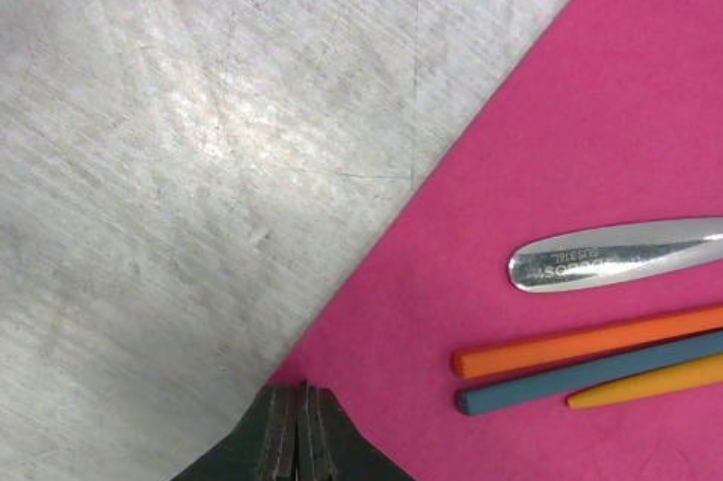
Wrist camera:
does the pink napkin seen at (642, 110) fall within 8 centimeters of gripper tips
no
